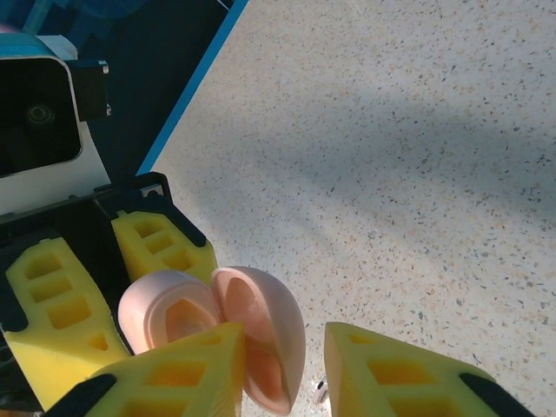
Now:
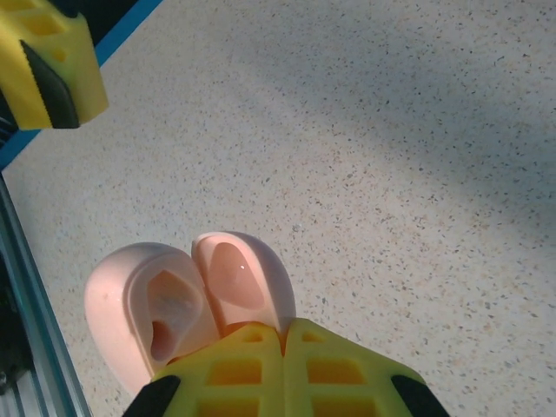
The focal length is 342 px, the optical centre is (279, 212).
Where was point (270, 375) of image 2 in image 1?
on the gripper
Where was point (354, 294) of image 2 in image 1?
[459, 303]
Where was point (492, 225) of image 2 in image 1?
out of view
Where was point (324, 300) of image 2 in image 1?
[421, 314]
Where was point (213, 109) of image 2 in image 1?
[269, 134]
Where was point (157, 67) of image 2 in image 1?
[217, 113]
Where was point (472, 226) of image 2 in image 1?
out of view
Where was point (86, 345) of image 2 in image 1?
hidden
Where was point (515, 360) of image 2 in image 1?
out of view
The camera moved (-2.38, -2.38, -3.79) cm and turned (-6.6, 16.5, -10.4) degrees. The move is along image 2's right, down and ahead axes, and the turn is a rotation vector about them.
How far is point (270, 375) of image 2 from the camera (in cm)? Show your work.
Same point in image 1: it moves with the camera, so can't triangulate
Estimated depth ≈ 6.3 cm
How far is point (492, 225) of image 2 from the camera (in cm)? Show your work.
Same point in image 1: out of view, so can't triangulate
Estimated depth ≈ 26.5 cm
